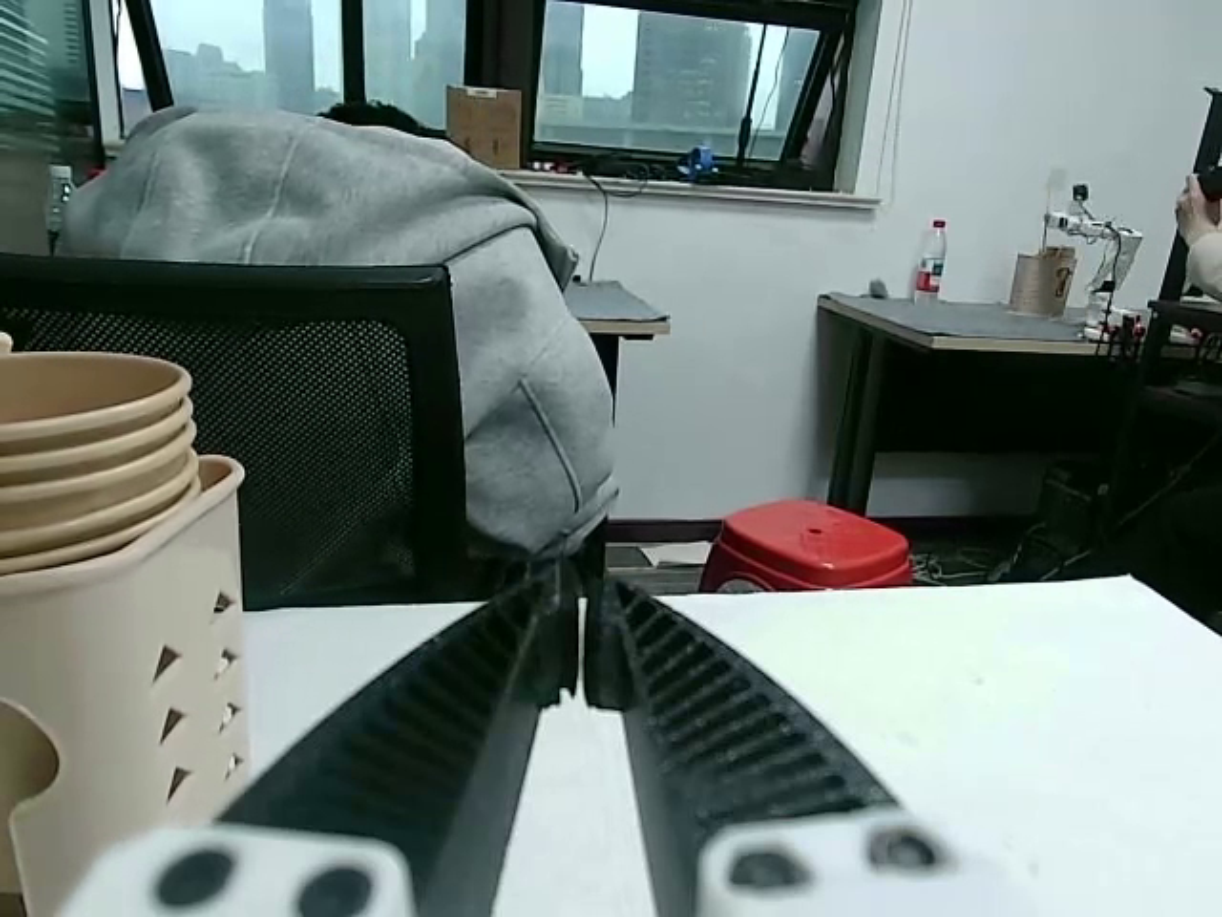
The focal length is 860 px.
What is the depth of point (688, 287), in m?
1.513
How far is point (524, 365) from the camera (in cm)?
59.5
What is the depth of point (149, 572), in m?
0.172
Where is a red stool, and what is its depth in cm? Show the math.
Position in the image: (812, 543)
Edges: (712, 547), (908, 542)
Apparent size = √((908 - 712)² + (547 - 542)²) = 196 px
Physical size ≈ 23.9 cm
Distance = focal length × physical size / apparent size = 860 × 23.9 / 196 = 104.9 cm
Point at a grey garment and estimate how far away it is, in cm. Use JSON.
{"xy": [344, 249], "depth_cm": 57.7}
